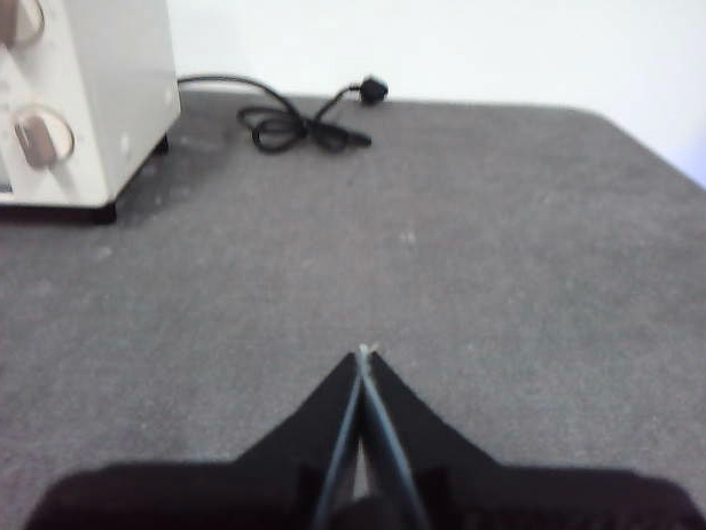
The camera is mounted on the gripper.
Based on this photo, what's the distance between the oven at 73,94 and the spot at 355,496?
Around 289 mm.

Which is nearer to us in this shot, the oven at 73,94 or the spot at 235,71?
It's the oven at 73,94.

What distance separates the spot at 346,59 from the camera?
Roughly 711 mm.

